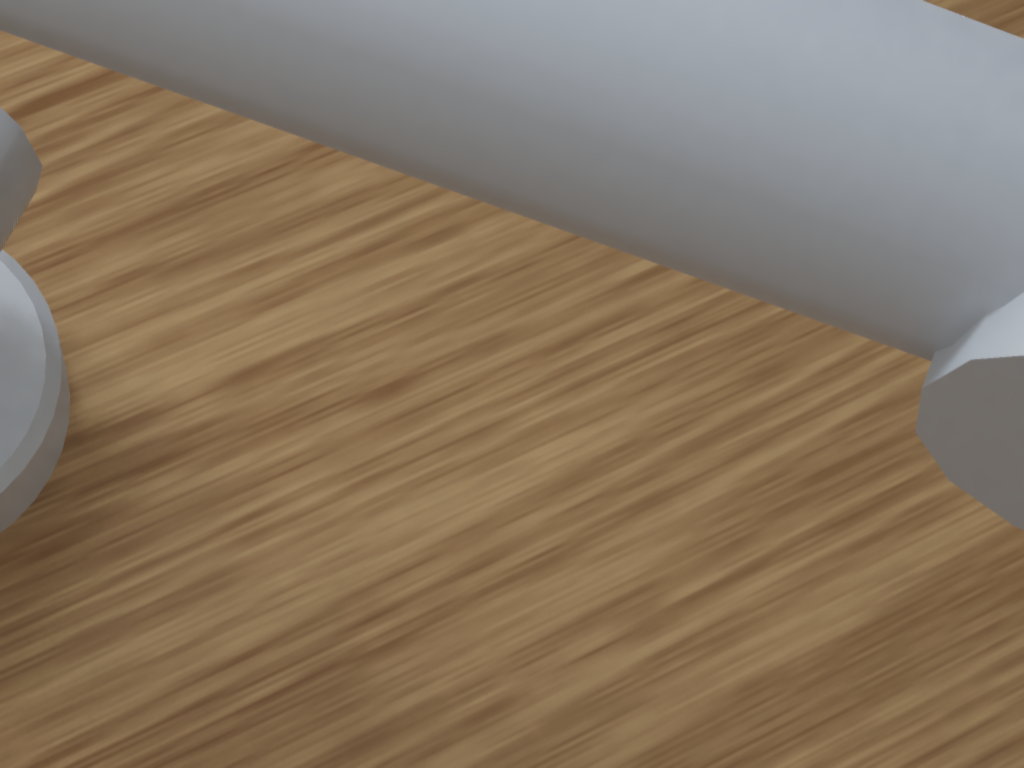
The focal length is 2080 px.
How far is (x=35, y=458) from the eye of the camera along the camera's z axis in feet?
1.913

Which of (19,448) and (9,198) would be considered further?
(19,448)

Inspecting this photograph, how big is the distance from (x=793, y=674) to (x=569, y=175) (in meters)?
0.304

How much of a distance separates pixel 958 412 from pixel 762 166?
0.198 feet

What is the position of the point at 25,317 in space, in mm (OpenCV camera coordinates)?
(-138, -19, 591)

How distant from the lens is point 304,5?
0.328 meters

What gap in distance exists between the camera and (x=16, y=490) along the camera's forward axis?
1.916 ft

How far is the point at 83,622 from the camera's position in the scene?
23.42 inches

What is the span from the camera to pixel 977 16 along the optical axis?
707 millimetres

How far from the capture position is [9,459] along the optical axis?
0.575m

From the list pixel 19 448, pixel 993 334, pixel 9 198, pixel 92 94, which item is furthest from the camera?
pixel 92 94

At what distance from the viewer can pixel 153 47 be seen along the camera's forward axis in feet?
1.106

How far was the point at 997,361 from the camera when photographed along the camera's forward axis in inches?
13.47

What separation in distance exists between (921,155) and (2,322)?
0.329 metres

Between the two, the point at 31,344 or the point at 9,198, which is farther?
the point at 31,344

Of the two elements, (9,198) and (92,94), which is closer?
(9,198)

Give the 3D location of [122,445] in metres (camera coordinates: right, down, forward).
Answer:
(-0.115, 0.018, 0.616)

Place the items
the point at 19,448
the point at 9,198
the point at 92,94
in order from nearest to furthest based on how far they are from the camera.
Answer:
1. the point at 9,198
2. the point at 19,448
3. the point at 92,94

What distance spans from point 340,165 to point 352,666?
16.2 centimetres

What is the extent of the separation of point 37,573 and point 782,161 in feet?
1.085

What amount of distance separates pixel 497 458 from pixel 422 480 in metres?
0.024

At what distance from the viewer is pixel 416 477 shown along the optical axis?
622mm

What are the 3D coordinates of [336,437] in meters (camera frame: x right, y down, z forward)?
(-0.053, 0.016, 0.624)
